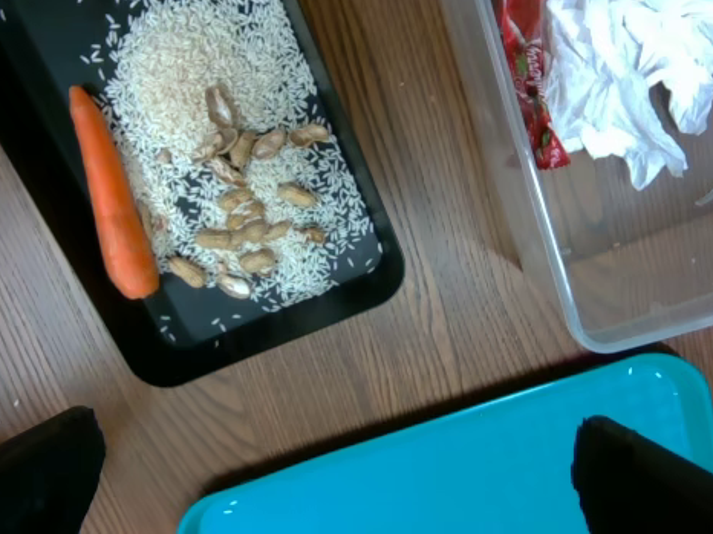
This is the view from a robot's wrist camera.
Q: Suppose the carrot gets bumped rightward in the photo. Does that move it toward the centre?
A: yes
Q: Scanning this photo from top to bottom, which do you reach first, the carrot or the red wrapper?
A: the red wrapper
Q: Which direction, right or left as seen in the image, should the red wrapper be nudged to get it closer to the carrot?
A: left
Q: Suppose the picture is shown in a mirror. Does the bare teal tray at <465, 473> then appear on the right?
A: no
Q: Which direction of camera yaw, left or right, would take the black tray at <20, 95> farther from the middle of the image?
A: right
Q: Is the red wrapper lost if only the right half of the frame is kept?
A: no
